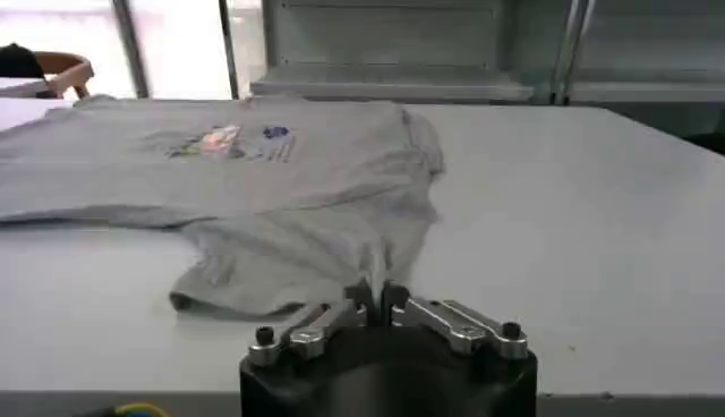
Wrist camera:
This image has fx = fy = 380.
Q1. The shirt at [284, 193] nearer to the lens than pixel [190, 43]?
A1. Yes.

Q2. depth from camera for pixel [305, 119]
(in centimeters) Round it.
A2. 57

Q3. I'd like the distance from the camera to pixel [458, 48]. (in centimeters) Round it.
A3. 147

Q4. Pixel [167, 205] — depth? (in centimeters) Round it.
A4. 31

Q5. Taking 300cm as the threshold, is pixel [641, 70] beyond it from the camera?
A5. No.

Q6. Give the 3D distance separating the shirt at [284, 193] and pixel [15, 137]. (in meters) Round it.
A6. 0.42

